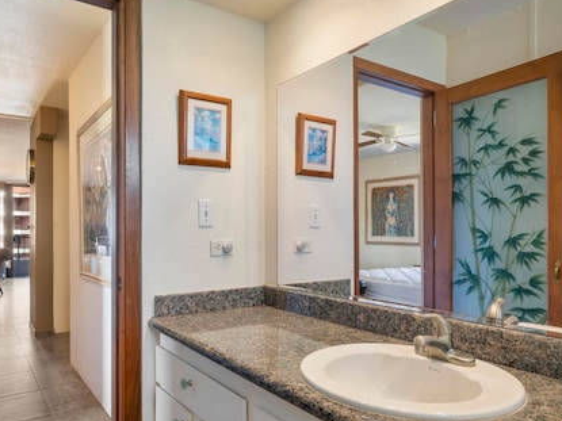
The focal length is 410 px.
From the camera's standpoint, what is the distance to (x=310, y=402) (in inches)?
34.0

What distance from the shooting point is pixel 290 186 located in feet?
6.35

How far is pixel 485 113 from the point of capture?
51.5 inches

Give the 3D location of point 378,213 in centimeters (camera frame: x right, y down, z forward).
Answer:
(37, 1, 164)

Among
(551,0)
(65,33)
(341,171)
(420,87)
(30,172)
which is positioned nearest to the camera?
(551,0)

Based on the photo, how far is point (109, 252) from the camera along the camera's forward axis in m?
2.57

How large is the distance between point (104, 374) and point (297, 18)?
2.36 metres

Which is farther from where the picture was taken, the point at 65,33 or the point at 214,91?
the point at 65,33

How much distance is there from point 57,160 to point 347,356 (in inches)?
168

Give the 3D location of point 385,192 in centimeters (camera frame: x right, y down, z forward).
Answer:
(39, -6, 161)

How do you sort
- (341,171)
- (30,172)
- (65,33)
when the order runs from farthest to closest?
(30,172) > (65,33) > (341,171)

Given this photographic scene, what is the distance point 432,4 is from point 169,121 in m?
1.03

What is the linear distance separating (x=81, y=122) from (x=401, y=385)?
2.96 metres

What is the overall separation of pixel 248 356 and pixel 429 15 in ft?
3.86

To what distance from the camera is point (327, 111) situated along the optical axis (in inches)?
72.9

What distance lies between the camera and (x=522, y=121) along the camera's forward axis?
1211 millimetres

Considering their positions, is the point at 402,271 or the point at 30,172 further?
the point at 30,172

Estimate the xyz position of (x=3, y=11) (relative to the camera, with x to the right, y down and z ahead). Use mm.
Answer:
(-1580, -1128, 2287)

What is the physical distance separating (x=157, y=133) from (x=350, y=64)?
817mm

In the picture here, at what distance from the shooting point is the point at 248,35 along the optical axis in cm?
202

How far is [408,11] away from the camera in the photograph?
1433 mm

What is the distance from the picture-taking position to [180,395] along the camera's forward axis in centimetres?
142

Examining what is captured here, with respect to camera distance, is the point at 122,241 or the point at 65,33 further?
the point at 65,33
